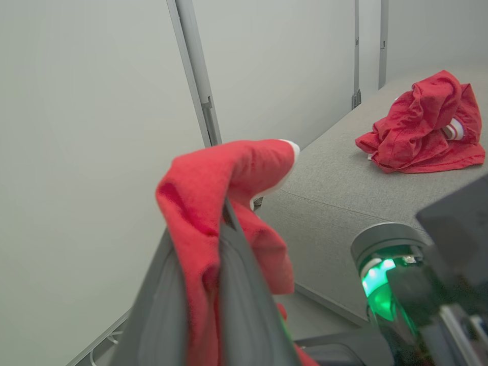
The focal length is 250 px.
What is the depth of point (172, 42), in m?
0.61
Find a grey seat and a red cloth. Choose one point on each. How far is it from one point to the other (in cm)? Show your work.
Grey seat: pixel (338, 196), depth: about 44.1 cm
Red cloth: pixel (406, 143), depth: about 39.0 cm
Offset in the image plane: about 12.3 cm
Depth offset = 44.1 - 39.0 = 5.1 cm
Distance = sqrt(offset in the image plane^2 + depth offset^2) = sqrt(12.3^2 + 5.1^2) = 13.3 cm
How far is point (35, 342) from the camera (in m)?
0.51
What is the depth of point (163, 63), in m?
0.60
